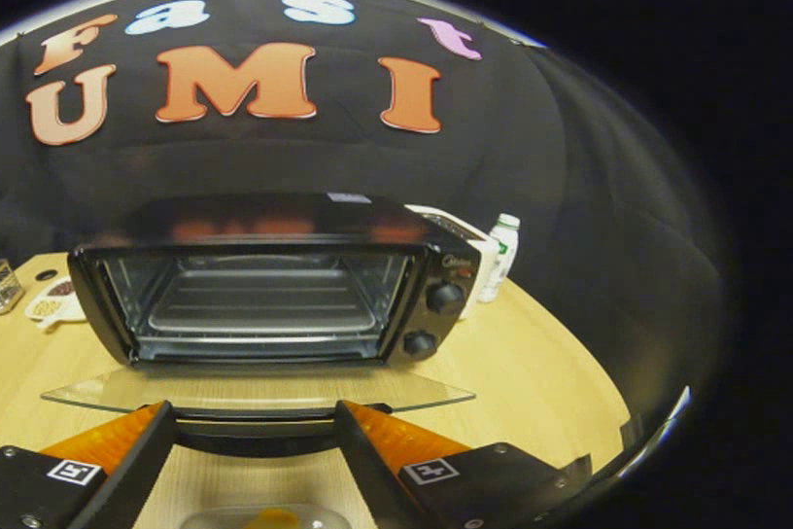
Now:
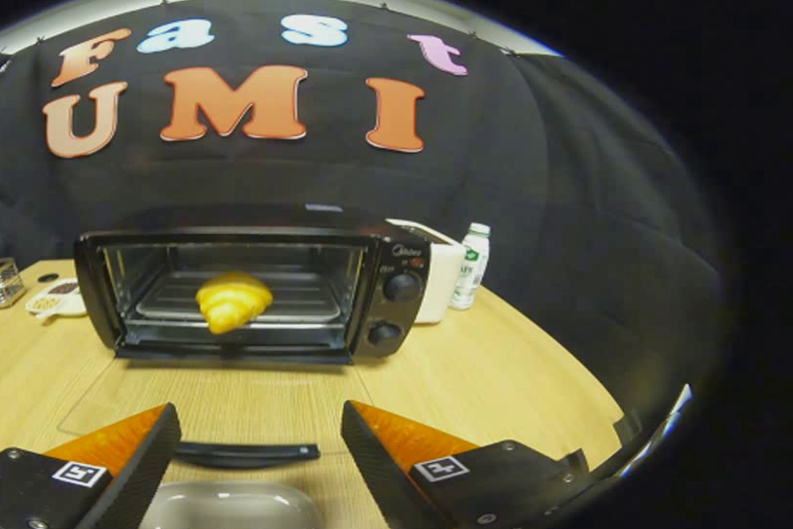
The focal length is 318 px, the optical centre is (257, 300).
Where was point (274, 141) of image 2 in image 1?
[282, 120]
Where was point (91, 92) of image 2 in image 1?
[77, 77]
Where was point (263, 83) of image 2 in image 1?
[267, 60]
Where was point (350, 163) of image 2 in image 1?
[364, 144]
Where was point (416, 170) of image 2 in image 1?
[434, 152]
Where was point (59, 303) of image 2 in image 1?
[61, 307]
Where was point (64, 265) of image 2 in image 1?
[62, 260]
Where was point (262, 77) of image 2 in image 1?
[266, 54]
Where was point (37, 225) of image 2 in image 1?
[31, 216]
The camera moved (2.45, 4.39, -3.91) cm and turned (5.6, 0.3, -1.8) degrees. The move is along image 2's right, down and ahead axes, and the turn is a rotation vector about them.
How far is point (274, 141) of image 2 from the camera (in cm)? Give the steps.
Match in image 1: (282, 120)
Lens distortion: too large to triangulate
Depth by eye ≈ 67.0 cm
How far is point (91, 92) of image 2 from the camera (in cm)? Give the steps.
Match in image 1: (77, 77)
Lens distortion: too large to triangulate
Depth by eye ≈ 59.3 cm
